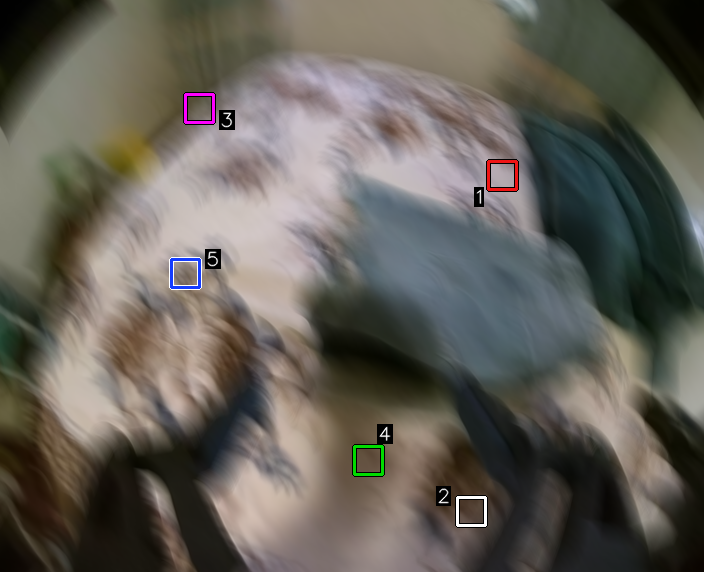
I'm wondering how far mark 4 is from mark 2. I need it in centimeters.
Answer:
Just about 17.3 centimeters.
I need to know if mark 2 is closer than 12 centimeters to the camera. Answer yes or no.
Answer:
no
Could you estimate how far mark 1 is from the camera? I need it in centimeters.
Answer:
61.8 centimeters or so.
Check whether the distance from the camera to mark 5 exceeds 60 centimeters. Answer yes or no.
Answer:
no
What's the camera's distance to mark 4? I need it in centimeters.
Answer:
Maybe 28.3 centimeters.
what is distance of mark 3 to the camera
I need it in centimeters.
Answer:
Estimated at 130.6 centimeters.
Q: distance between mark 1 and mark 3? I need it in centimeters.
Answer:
They're about 192.2 centimeters apart.
